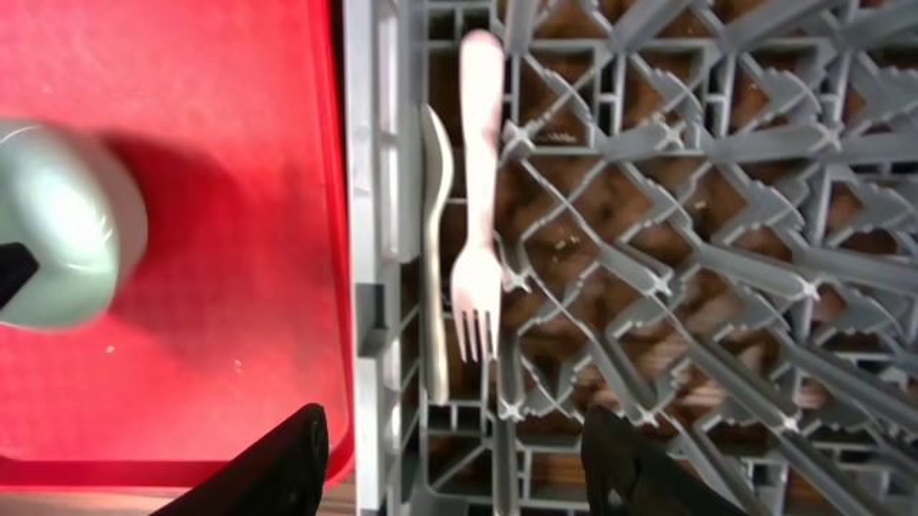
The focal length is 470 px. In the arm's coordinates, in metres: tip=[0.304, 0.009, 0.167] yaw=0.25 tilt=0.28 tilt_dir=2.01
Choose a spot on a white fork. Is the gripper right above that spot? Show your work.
White fork: at (476, 270)
Going straight down, the gripper lands at: (471, 286)
Error right in the image: about 0.002 m
Error up in the image: about 0.008 m
Image right, in the arm's axes = (cos(yaw), sin(yaw)) = (cos(0.25), sin(0.25)) = (0.969, 0.247)
Image up, in the arm's axes = (-sin(yaw), cos(yaw)) = (-0.247, 0.969)
Move = error right * image right + error up * image up = 0.002 * (0.969, 0.247) + 0.008 * (-0.247, 0.969) = (0.000, 0.008) m
Goal = tip + move = (0.304, 0.009) + (0.000, 0.008) = (0.304, 0.017) m
Length of the move = sqrt(0.000^2 + 0.008^2) = 0.008 m
Lined up (within 0.02 m)? 0.008 < 0.02, so yes
